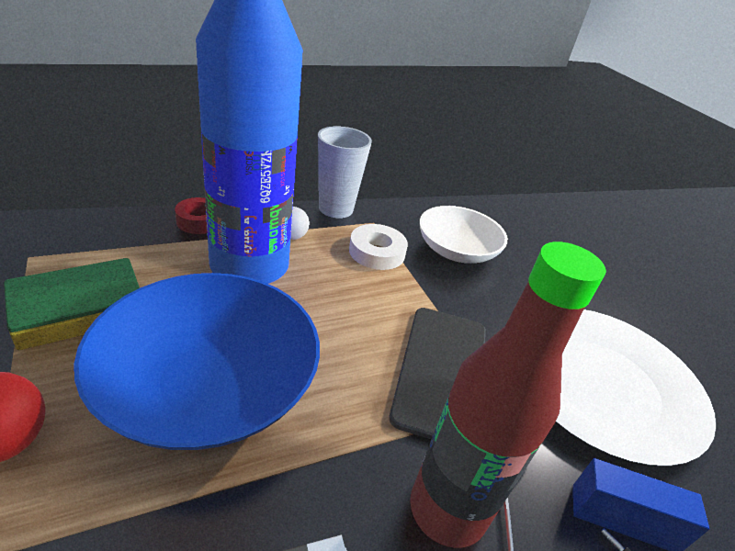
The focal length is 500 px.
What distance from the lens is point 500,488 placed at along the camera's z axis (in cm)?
30.0

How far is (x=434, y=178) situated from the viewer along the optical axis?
2.699 meters

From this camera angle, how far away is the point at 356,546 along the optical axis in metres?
0.339

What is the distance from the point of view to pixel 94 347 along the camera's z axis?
39.1 cm

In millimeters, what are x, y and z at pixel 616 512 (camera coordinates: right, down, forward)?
(182, 174, 362)

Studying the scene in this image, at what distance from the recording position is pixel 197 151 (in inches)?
100.08

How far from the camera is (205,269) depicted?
0.540 m

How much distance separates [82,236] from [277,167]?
262mm

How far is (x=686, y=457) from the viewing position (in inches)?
16.55

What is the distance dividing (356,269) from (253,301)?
0.491 feet

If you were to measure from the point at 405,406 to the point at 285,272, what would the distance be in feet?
0.703

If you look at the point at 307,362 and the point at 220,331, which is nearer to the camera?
the point at 307,362

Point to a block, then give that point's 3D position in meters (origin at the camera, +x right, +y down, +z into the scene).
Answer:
(638, 506), at (0.193, 0.164, 0.352)

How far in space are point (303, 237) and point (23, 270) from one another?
29.5cm

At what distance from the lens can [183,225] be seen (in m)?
0.586

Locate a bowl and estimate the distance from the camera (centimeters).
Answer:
[462,234], 67.2 centimeters

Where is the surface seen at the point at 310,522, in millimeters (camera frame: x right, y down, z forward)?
(-40, 173, 347)

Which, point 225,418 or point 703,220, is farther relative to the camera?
point 703,220

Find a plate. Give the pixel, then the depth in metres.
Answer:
[632, 395], 0.484 metres
